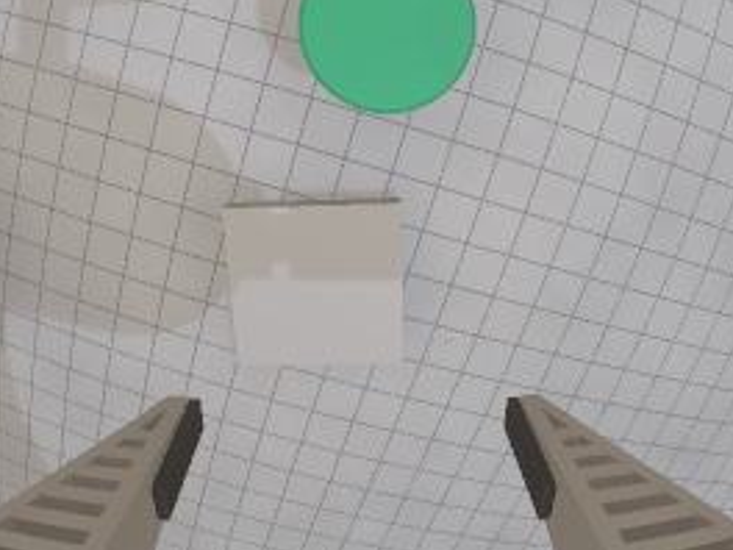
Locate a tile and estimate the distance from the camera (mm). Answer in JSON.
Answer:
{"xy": [315, 281], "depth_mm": 200}

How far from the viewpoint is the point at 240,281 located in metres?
0.200

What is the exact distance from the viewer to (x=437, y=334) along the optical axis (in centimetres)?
21.6

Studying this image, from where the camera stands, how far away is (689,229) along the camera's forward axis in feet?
0.669

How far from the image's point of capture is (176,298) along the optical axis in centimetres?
21.0

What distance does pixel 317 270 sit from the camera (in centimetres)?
19.9

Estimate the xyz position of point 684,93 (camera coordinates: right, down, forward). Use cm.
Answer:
(10.7, -5.7, 18.6)

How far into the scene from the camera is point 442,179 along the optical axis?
0.642ft

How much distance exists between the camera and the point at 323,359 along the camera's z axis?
0.692 feet

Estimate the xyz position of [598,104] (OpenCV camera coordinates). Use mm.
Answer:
(75, -53, 188)

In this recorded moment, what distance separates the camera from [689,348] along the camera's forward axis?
22.2cm

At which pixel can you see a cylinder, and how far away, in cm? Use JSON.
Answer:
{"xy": [387, 26], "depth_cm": 13.5}
